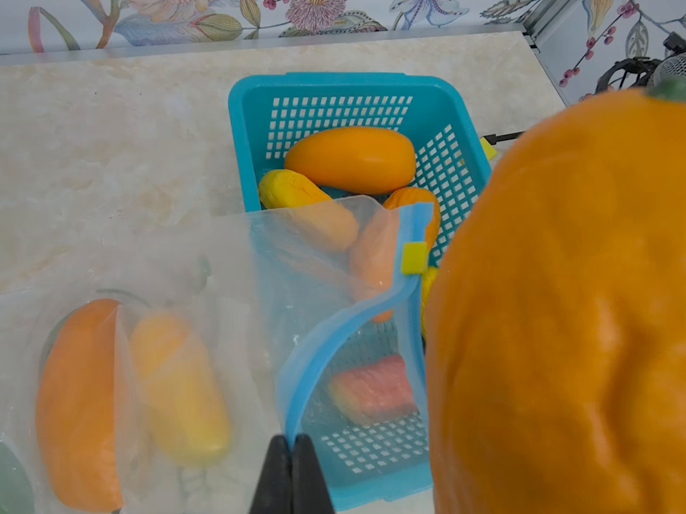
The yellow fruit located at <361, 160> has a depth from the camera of 389 millimetres.
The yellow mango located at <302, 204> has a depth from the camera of 374 millimetres.
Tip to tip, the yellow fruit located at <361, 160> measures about 142 millimetres.
